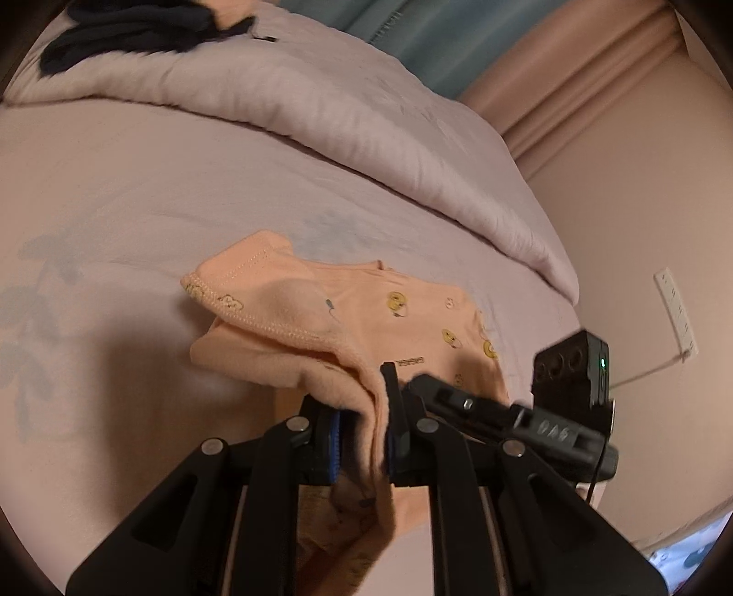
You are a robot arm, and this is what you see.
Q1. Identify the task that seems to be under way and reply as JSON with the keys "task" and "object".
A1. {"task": "folding or arranging clothing on a bed", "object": "peach printed garment"}

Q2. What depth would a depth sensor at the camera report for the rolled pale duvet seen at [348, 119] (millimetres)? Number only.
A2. 317

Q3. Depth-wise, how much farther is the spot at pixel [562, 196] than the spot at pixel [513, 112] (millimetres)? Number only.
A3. 203

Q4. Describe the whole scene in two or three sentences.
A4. A black two-jawed gripper holds part of a peach garment with small printed designs over a bed with pale, pinkish bedding. A thick pale duvet is bunched up further back, with dark folded fabric on top at the upper left. Behind the bed are teal and tan curtains, and a beige wall with a white socket strip is on the right.

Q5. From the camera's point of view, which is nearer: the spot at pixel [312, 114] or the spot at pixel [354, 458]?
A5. spot at pixel [354, 458]

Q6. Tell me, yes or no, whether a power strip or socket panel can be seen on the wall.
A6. Yes, on the right.

